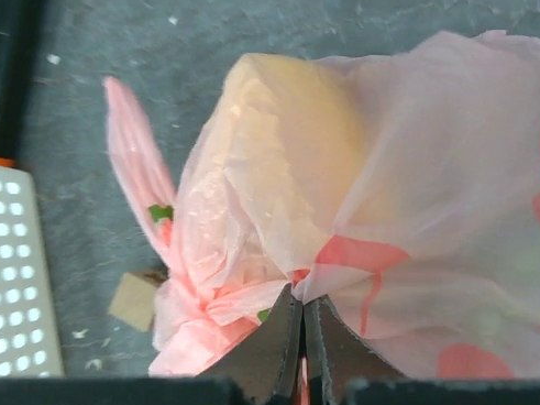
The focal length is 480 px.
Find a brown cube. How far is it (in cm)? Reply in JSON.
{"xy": [131, 308], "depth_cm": 30.2}
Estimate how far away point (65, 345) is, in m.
0.35
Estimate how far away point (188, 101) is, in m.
0.32
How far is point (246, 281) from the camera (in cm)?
16.5
